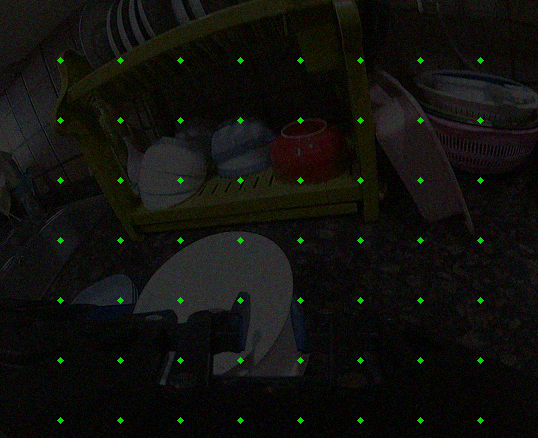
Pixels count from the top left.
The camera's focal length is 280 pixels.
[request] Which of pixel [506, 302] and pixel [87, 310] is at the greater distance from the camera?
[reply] Pixel [506, 302]
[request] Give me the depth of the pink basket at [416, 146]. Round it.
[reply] Approx. 11 inches
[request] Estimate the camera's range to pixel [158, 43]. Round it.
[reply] Approx. 11 inches
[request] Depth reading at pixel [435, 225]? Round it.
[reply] Approx. 13 inches
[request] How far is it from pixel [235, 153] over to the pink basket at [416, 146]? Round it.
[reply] Approx. 11 inches
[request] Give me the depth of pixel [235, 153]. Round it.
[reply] Approx. 18 inches
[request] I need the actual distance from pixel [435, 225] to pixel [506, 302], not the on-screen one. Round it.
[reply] Approx. 6 inches
